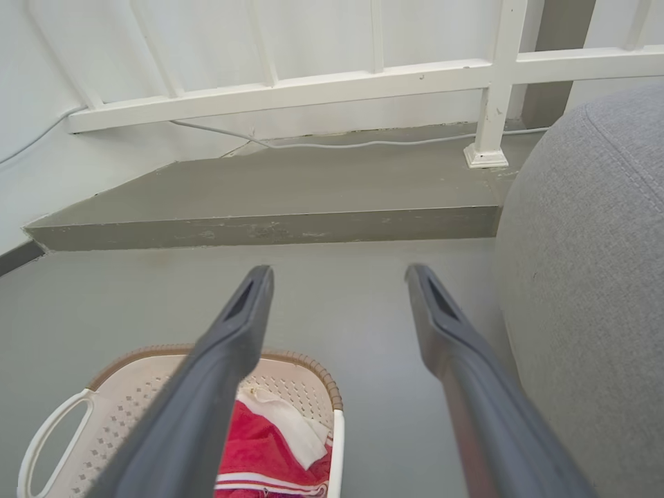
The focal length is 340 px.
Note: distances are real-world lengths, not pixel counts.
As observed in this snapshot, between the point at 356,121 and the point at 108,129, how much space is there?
58.2cm

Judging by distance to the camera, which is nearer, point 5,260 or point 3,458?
point 3,458

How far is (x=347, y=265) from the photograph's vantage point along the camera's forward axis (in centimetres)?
61.1

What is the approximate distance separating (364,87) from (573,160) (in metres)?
0.40

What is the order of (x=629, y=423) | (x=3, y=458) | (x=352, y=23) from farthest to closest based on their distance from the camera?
1. (x=352, y=23)
2. (x=3, y=458)
3. (x=629, y=423)

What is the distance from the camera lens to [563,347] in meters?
0.24

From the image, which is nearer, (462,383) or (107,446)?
(462,383)

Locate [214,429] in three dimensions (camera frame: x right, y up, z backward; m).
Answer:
(-0.024, -0.037, -0.068)

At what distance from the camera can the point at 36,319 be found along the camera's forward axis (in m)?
0.63

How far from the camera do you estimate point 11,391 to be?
52.2 centimetres

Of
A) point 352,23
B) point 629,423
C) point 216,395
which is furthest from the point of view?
point 352,23

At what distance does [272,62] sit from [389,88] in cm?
21.1

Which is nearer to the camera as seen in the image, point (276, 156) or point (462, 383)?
point (462, 383)

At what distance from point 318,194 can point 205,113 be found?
268mm

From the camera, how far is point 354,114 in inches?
33.59

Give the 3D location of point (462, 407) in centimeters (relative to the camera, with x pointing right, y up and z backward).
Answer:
(2.7, -3.2, -6.8)

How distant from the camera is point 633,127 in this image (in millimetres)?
234

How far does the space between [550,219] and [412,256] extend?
1.104 feet

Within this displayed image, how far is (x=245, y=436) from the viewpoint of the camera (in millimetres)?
366

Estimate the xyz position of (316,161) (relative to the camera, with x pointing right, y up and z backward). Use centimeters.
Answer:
(-3.4, 19.7, -76.0)

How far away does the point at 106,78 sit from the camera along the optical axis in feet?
2.25

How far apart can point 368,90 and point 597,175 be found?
1.409ft

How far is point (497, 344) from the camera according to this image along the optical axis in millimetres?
460
